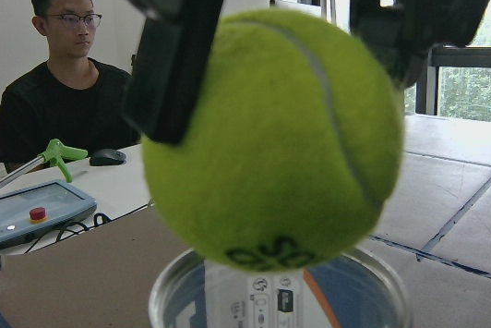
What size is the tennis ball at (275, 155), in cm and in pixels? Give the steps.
Actual size ≈ 9.0 cm
Edges: (209, 259), (353, 37)
Size in pixels = √((353 − 209)² + (259 − 37)²) = 265 px
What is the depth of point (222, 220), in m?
0.14
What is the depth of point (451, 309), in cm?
43.4
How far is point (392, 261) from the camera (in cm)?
52.6
